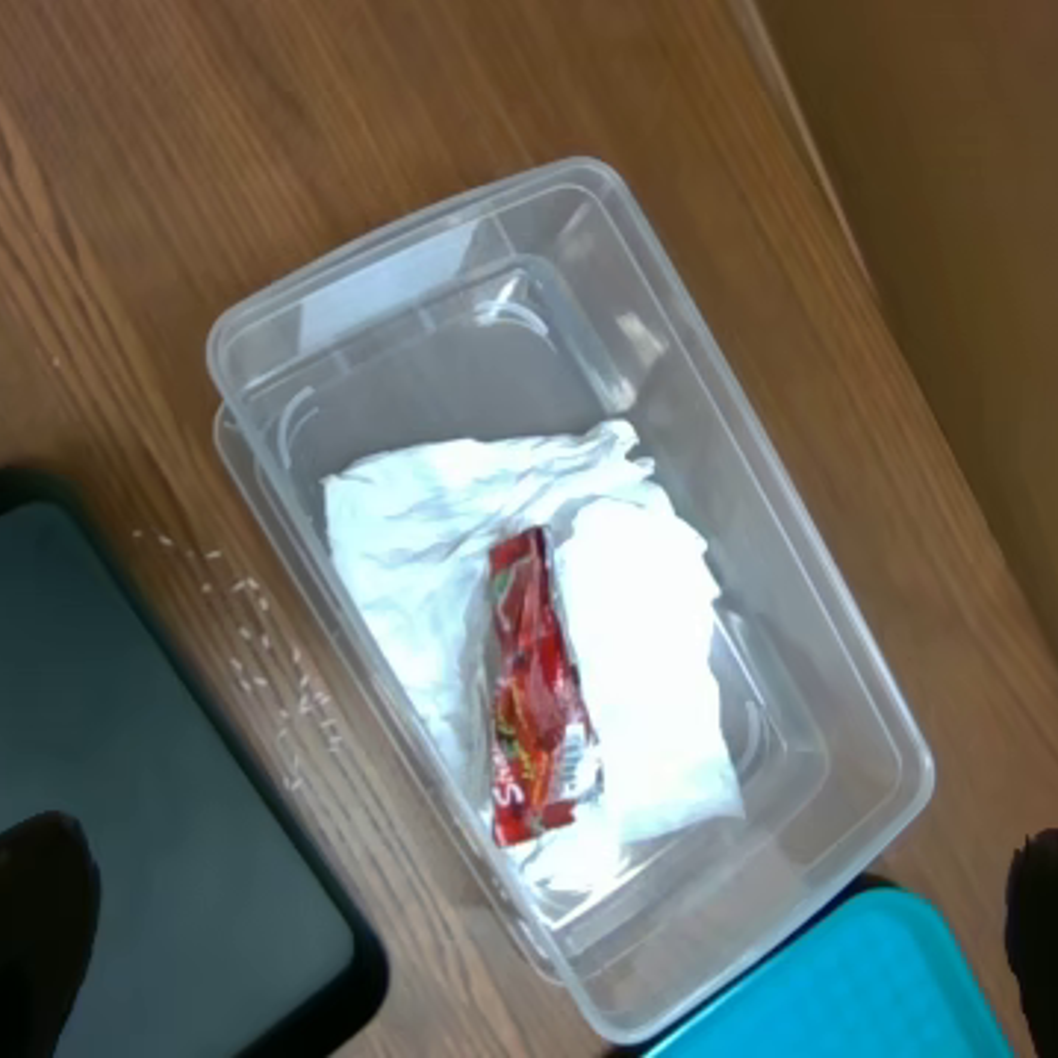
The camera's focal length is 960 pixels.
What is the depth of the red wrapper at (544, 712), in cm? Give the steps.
Actual size ≈ 13.0 cm
Opposite edges: (540, 531), (547, 829)
Size in the image = √((547 - 540)² + (829 - 531)²) = 298 px
Depth = focal length × actual size / size in the image = 960 × 13.0 / 298 = 41.9 cm
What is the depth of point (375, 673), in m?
0.40
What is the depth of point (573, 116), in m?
0.51
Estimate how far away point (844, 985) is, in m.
0.51
